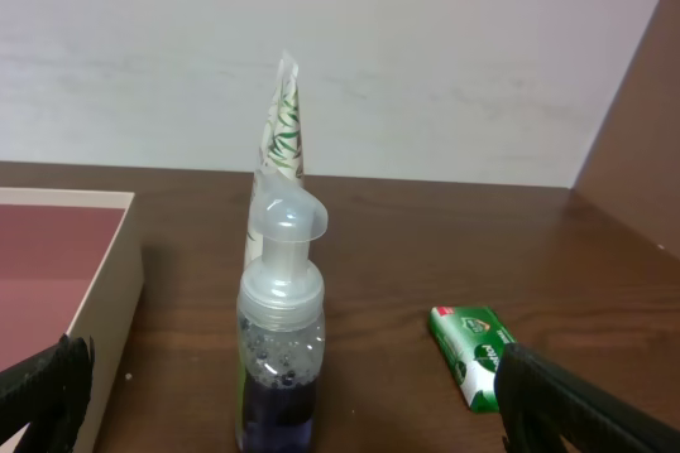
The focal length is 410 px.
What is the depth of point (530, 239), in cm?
51.3
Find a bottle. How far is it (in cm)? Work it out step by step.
Location: (279, 300)
Edges: (237, 311), (322, 313)
Apparent size = √((322 - 237)² + (313 - 311)²) = 85 px
Actual size ≈ 4.1 cm
Distance = focal length · actual size / apparent size = 410 · 4.1 / 85 = 19.8 cm
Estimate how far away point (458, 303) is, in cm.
39.3
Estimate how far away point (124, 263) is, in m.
0.298
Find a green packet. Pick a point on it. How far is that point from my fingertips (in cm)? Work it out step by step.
Where the fingertips would meet: pixel (291, 374), depth ≈ 9.5 cm
Green packet: pixel (470, 333), depth ≈ 31.7 cm
Ahead = object depth - fingertip depth = 31.7 - 9.5 = 22.2 cm
Right of the fingertips ≈ 13.9 cm
Down from the fingertips ≈ 5.0 cm
Straight-line distance = √(ahead² + right² + down²) = √(22.2² + 13.9² + 5.0²) = 26.7 cm
